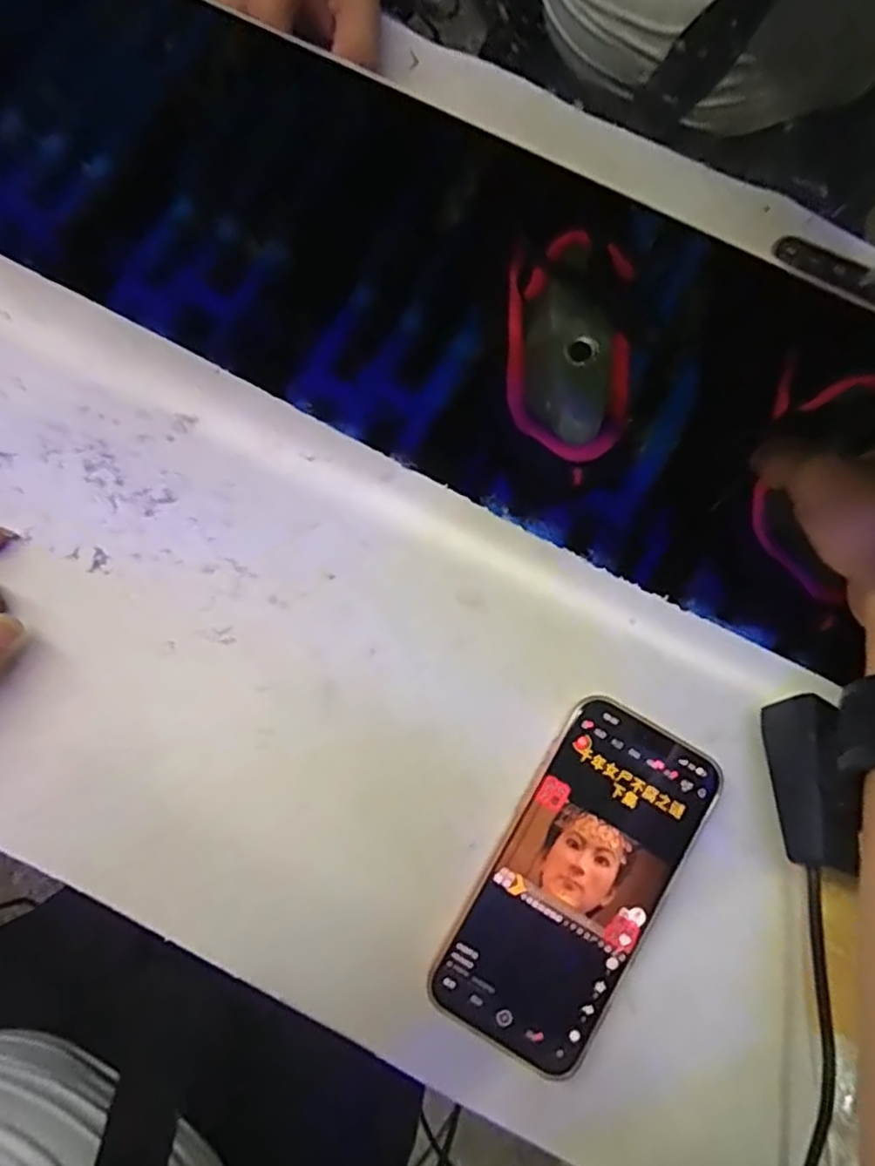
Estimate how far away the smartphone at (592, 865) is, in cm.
32.5
